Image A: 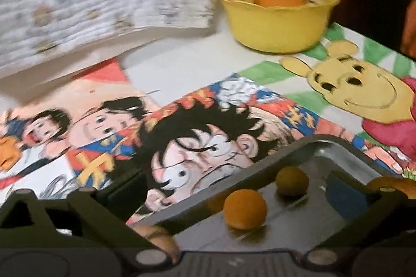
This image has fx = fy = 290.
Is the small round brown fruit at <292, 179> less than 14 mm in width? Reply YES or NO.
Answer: NO
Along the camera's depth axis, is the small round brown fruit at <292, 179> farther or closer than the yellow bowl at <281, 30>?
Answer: closer
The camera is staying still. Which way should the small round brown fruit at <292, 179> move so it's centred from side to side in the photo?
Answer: left
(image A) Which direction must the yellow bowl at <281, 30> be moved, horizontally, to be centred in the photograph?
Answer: left
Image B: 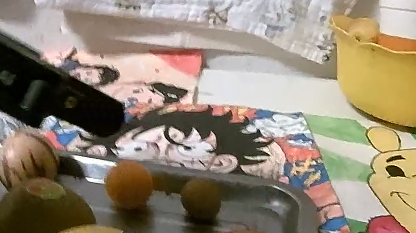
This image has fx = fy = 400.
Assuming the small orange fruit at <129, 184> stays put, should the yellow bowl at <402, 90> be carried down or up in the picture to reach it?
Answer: down
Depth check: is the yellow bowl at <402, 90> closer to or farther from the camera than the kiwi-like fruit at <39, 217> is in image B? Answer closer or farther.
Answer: farther
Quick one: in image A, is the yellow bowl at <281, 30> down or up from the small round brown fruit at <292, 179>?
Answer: up
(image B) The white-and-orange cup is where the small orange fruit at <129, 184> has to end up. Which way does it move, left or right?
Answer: right
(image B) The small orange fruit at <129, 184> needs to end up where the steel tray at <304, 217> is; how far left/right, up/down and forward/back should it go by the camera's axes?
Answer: 116 mm to the right; 21 mm down; 6 mm back
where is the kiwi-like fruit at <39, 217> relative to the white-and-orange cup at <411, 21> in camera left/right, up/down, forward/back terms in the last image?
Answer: 291 mm to the left; 174 mm down; 218 mm back
